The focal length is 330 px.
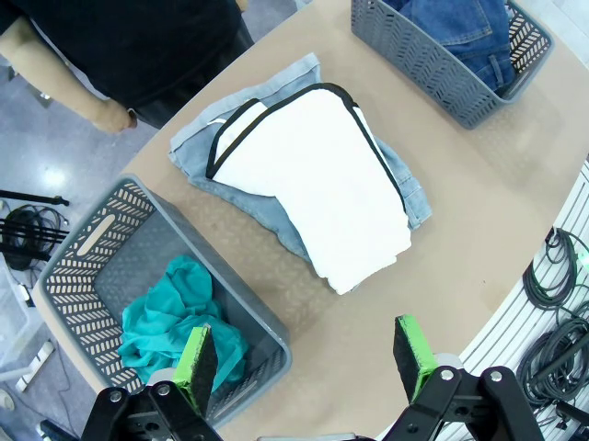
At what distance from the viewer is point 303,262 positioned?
1.550ft

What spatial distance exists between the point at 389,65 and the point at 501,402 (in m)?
0.546

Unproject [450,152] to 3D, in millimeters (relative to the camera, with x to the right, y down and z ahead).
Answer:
(249, -110, 480)

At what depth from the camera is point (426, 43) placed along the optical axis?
39.0cm

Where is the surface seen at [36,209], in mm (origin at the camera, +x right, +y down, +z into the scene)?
(-1416, -72, 1447)

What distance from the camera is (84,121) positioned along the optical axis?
1.508 metres

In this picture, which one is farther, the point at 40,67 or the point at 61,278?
the point at 40,67

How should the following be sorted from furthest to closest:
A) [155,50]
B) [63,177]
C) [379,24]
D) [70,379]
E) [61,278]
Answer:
[63,177] > [70,379] > [155,50] > [379,24] > [61,278]

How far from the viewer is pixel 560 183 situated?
1.514 ft

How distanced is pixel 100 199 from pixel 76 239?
69 mm

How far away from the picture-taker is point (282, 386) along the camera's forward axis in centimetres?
45.1

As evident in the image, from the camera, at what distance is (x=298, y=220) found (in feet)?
1.367

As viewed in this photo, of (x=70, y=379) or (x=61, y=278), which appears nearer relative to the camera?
(x=61, y=278)

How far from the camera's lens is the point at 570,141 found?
0.469 meters

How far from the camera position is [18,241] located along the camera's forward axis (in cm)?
142.2

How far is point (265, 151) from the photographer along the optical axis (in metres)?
0.451

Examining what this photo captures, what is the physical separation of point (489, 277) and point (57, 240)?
1.547 meters

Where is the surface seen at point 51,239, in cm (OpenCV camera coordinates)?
(-106.4, 7.6, 119.0)

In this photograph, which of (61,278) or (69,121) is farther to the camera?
(69,121)

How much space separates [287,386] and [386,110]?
1.479 ft

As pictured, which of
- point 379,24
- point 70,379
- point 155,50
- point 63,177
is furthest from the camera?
point 63,177

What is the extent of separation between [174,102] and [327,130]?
42.6 cm

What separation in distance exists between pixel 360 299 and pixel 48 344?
1.713 metres
